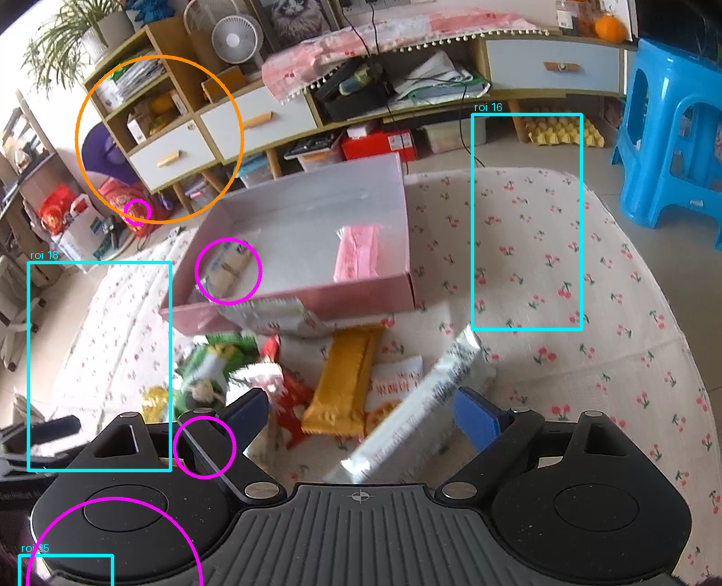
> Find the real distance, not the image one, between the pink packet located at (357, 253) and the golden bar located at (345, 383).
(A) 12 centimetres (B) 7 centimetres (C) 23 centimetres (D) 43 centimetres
(A)
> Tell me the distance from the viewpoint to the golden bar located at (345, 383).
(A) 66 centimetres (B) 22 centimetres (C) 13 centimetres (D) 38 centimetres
(B)
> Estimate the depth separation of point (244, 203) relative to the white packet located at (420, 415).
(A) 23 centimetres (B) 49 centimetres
(A)
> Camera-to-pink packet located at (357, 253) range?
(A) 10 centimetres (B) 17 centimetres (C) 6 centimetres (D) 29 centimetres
(D)
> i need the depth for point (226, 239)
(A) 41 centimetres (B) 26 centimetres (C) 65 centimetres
(A)
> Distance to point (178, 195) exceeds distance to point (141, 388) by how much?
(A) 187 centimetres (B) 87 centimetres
(B)
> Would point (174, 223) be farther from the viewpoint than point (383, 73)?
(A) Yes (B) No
(A)
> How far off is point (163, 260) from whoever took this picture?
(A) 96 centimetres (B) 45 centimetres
(B)
